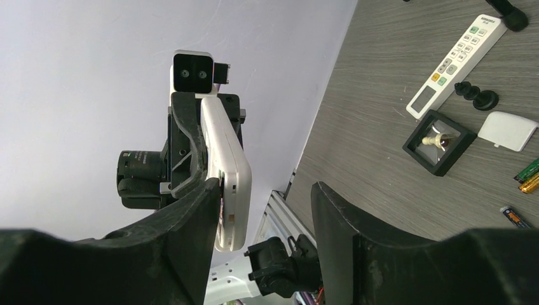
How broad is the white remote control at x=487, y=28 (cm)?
3.7
